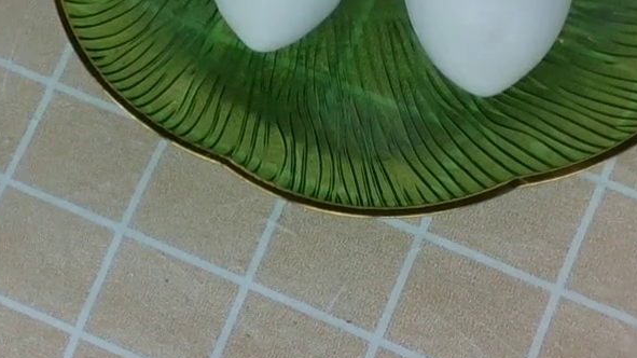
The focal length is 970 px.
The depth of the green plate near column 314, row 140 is 34.4 centimeters.
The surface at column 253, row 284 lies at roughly 34.8 centimeters from the camera.
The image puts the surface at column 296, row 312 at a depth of 34.7 centimeters.
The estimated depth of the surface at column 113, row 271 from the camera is 34.9 centimeters.
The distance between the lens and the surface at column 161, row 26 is 35.4 centimeters.
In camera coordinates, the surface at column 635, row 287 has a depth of 34.5 centimeters.
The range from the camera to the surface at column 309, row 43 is 35.8 centimeters.
